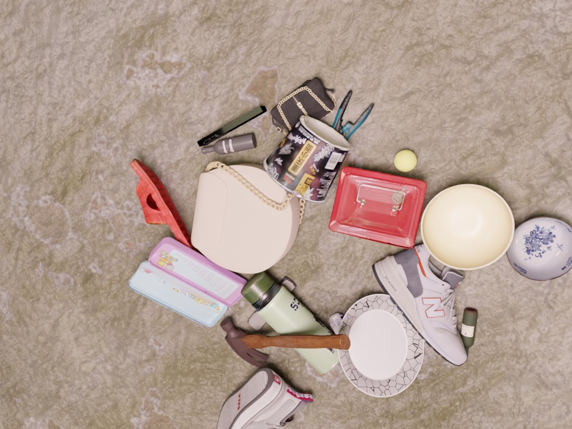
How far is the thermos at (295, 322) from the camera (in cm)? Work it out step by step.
Opposite edges: (254, 274), (330, 371)
Real size parallel to the image plane: about 24.4 cm
Apparent size = sqrt((330 - 254)^2 + (371 - 274)^2) = 123 px
Focal length: about 550 px
Depth = focal length * real size / apparent size = 550 * 24.4 / 123 = 109.1 cm
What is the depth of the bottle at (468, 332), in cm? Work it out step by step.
Opposite edges: (472, 307), (466, 352)
Real size parallel to the image plane: about 8.7 cm
Apparent size = sqrt((472 - 466)^2 + (352 - 307)^2) = 45 px
Depth = focal length * real size / apparent size = 550 * 8.7 / 45 = 106.3 cm
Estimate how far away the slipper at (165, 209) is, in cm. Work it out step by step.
Opposite edges: (135, 159), (179, 241)
Real size parallel to the image plane: about 19.3 cm
Apparent size = sqrt((179 - 135)^2 + (241 - 159)^2) = 93 px
Depth = focal length * real size / apparent size = 550 * 19.3 / 93 = 114.1 cm
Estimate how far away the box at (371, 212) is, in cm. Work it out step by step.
Opposite edges: (334, 197), (420, 216)
Real size parallel to the image plane: about 16.2 cm
Apparent size = sqrt((420 - 334)^2 + (216 - 197)^2) = 88 px
Depth = focal length * real size / apparent size = 550 * 16.2 / 88 = 101.2 cm
